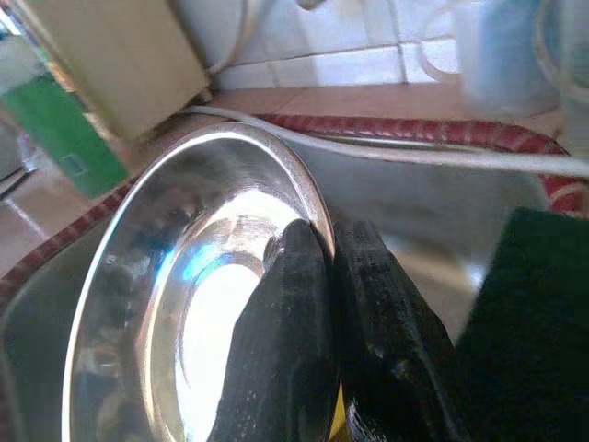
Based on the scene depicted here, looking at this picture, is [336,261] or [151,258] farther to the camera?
[151,258]

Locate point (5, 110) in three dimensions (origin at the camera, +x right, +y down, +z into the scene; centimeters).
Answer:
(-29.3, -10.6, 37.1)

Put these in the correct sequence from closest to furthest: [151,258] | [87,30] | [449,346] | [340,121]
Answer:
[449,346] → [151,258] → [340,121] → [87,30]

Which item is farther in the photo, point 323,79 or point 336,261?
point 323,79

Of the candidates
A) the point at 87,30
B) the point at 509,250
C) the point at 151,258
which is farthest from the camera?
the point at 87,30

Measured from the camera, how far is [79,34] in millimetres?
417

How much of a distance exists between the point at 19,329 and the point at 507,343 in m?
0.398

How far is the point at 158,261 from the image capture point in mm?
191

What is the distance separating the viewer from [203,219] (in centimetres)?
18.1

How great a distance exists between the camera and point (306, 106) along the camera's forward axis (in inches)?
16.55

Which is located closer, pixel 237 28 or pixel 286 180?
pixel 286 180

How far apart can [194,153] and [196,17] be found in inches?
16.52

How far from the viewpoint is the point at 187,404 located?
166 mm

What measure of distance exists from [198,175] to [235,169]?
0.021 m

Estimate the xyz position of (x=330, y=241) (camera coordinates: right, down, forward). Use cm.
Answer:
(0.8, 0.6, 8.9)

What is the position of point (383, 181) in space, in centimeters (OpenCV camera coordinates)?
(7.2, -2.8, 30.8)

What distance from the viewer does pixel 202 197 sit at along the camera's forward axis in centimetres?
17.5

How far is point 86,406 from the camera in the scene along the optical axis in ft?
0.550

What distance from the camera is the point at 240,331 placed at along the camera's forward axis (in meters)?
0.065

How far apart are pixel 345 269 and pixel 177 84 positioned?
1.655 feet

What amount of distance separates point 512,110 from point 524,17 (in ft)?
0.178

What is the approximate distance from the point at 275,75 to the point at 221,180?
0.335 m

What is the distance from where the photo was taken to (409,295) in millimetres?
68
